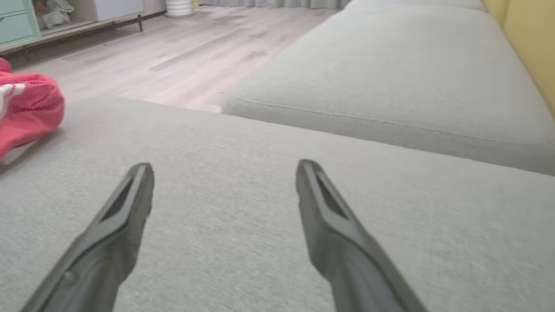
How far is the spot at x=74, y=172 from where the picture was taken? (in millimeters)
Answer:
I'd estimate 355 millimeters.
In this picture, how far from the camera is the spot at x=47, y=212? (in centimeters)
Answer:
The depth is 30.0 centimeters.
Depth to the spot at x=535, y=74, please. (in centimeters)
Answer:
Roughly 85.5 centimeters.
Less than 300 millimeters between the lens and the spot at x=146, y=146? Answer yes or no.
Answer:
no
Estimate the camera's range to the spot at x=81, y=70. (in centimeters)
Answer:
Depth: 192.6 centimeters.
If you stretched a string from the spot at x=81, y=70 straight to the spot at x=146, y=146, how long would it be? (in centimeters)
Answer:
Best guess: 188.4 centimeters.
